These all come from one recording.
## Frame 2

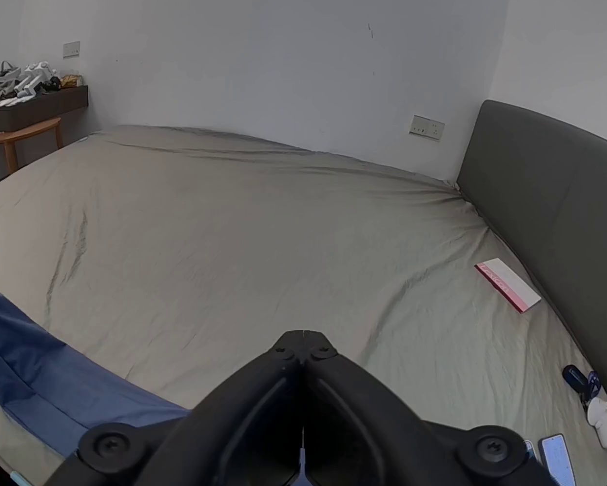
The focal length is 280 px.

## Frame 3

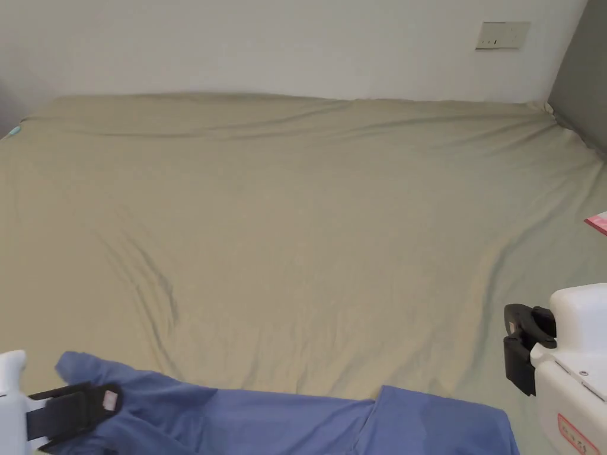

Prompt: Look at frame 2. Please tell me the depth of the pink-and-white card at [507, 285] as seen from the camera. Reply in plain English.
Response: The depth of the pink-and-white card at [507, 285] is 67.0 centimeters.

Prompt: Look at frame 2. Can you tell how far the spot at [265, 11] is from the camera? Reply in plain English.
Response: The distance from the camera to the spot at [265, 11] is 98.0 centimeters.

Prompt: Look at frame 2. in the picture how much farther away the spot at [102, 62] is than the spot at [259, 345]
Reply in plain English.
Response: Along the optical axis, the spot at [102, 62] is offset behind the spot at [259, 345] by 66.7 centimeters.

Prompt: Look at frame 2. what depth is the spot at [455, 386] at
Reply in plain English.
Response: The distance between the camera and the spot at [455, 386] comes out to 41.3 centimeters.

